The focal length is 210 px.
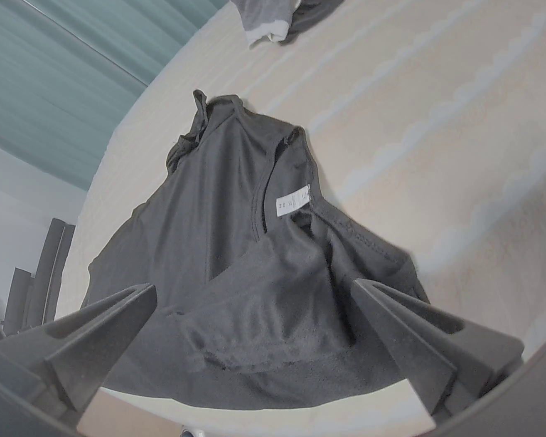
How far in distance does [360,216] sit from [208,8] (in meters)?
1.623

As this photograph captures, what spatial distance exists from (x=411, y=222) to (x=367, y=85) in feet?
0.445

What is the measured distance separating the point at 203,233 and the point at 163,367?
0.539 ft

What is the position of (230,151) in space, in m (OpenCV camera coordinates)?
(-0.052, -0.082, 0.253)

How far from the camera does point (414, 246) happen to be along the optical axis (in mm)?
125

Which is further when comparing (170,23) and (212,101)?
(170,23)

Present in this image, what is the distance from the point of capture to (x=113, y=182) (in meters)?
0.617

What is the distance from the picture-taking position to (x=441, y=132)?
12.9cm

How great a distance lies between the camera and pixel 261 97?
10.48 inches

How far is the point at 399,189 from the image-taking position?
14.0 cm

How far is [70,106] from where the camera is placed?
3.758 ft

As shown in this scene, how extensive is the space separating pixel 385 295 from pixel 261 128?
0.650 ft

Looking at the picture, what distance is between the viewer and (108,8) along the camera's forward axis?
705 mm

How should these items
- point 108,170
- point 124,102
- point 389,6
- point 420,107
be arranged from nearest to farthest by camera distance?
point 420,107, point 389,6, point 108,170, point 124,102

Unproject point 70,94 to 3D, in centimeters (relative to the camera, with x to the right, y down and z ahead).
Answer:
(-160.5, -92.1, 106.7)

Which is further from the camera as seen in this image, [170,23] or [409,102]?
[170,23]

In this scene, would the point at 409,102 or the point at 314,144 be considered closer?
the point at 409,102

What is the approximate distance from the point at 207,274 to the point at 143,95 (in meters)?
1.244

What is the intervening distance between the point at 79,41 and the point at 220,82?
5.142 ft

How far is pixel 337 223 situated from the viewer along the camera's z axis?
6.12 inches

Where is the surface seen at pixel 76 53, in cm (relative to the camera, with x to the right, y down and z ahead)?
(-137.7, -110.6, 84.4)

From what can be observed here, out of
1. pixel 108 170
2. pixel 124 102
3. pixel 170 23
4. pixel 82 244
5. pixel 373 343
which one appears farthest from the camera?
pixel 124 102

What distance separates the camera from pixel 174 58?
86.8 cm
